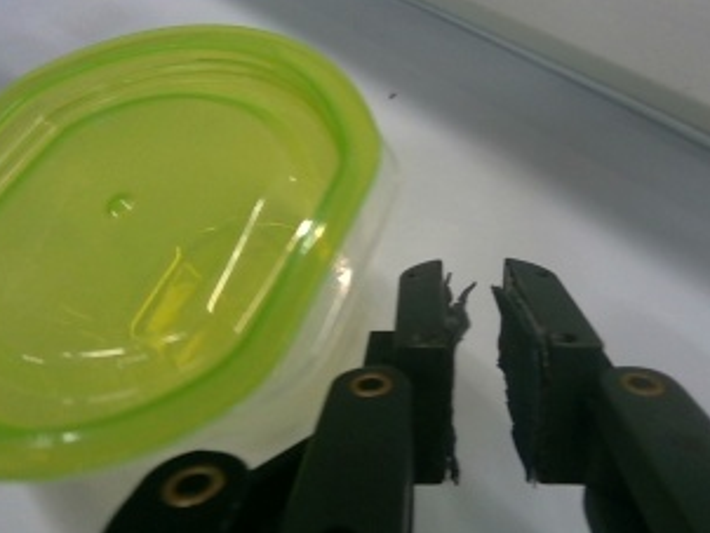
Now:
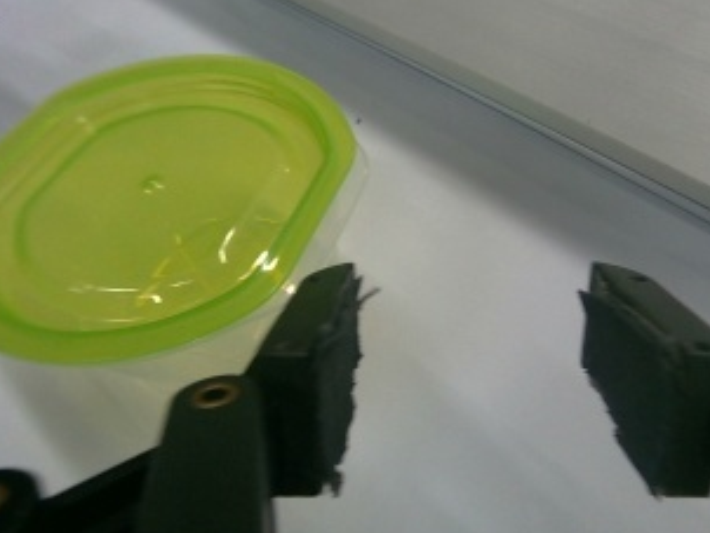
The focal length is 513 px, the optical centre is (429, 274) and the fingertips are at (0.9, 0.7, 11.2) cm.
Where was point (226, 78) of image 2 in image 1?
[216, 55]
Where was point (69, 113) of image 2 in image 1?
[26, 111]
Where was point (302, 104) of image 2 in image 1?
[308, 85]
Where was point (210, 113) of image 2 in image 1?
[197, 103]
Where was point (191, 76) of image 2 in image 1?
[173, 56]
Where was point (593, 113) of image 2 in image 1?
[693, 78]
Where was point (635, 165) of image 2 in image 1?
out of view
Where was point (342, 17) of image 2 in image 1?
out of view
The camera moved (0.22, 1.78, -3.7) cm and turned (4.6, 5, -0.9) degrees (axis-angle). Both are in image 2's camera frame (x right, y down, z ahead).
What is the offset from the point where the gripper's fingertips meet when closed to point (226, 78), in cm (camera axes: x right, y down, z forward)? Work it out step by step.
In image 1: (216, 55)
Lens distortion: small
Corrected for the turn = (216, 55) rotated by (-4.6, -5, 0.9) degrees = (172, 91)
Shift in x = 172 - 226 = -54 px
Pixels from centre = 172 - 429 = -257 px
Depth = (focal length · move right - pixels from centre · move ahead) / shift = (513 · 0.22 - (-257) · (-3.7)) / (-54) = (112.86 - 950.9) / (-54) = -838.04 / (-54) = 15.5 cm
Right of the camera = (x - centre x) · depth / focal length = (226 - 429) · 15.5 / 513 = -6.1 cm
Down from the camera = (y - centre y) · depth / focal length = (78 - 274) · 15.5 / 513 = -5.9 cm
From the fingertips = (right, down, depth) - fingertips = (-6.1, -5.9, 15.5) - (0.9, 0.7, 11.2) = (-7.0, -6.6, 4.3) cm
Is that point where the fingertips would close? no
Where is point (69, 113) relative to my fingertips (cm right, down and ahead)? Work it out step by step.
In image 1: (26, 111)
Lens distortion: small
Corrected for the turn = (26, 111) rotated by (-4.6, -5, 0.9) degrees = (-38, 138)
Shift in x = -38 - 69 = -107 px
Pixels from centre = -38 - 429 = -467 px
Depth = (focal length · move right - pixels from centre · move ahead) / shift = (513 · 0.22 - (-467) · (-3.7)) / (-107) = (112.86 - 1727.9) / (-107) = -1615.04 / (-107) = 15.1 cm
Right of the camera = (x - centre x) · depth / focal length = (69 - 429) · 15.1 / 513 = -10.6 cm
Down from the camera = (y - centre y) · depth / focal length = (113 - 274) · 15.1 / 513 = -4.7 cm
From the fingertips = (right, down, depth) - fingertips = (-10.6, -4.7, 15.1) - (0.9, 0.7, 11.2) = (-11.5, -5.4, 3.9) cm
Is that point where the fingertips would close? no
